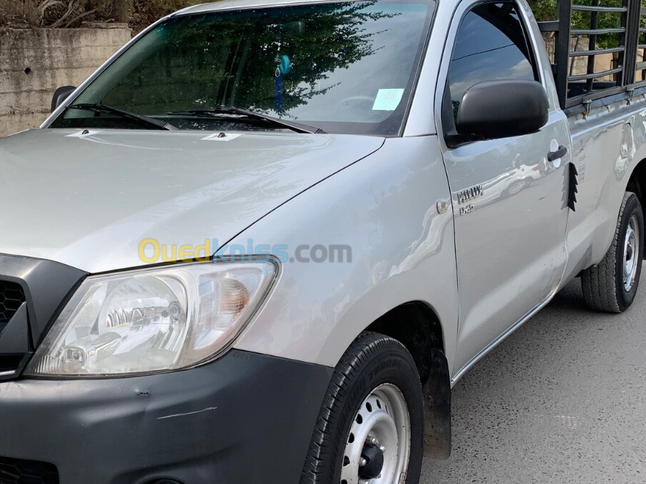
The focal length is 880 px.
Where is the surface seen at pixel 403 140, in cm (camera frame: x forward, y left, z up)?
(296, -27, 34)

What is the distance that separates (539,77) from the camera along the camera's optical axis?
4216 millimetres

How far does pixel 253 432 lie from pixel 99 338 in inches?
17.3

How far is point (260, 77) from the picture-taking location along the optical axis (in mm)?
3452

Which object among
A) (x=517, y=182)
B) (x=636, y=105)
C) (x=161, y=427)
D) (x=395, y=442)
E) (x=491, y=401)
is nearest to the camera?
(x=161, y=427)

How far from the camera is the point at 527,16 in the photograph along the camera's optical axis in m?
4.29

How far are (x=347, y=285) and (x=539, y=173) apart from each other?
5.72ft

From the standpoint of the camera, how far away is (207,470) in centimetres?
208

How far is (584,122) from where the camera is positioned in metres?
4.71

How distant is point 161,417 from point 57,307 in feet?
1.22

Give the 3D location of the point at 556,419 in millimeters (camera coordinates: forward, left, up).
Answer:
(4198, -1083, -828)

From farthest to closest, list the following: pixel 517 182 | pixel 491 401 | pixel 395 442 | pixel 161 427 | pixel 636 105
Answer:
pixel 636 105, pixel 491 401, pixel 517 182, pixel 395 442, pixel 161 427

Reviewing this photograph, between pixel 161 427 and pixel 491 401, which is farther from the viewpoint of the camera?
pixel 491 401

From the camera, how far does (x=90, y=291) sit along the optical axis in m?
2.10

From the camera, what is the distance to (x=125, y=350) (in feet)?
6.84

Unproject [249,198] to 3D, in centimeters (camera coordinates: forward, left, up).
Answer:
(243, 21, 12)

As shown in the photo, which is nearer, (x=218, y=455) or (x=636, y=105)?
(x=218, y=455)

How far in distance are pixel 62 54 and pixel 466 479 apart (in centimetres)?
710

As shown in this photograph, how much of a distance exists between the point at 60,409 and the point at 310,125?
1464mm

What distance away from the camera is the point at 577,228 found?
457 cm

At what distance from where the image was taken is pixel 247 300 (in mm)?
2184

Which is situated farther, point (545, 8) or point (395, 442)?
point (545, 8)

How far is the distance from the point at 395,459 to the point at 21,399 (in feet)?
4.35
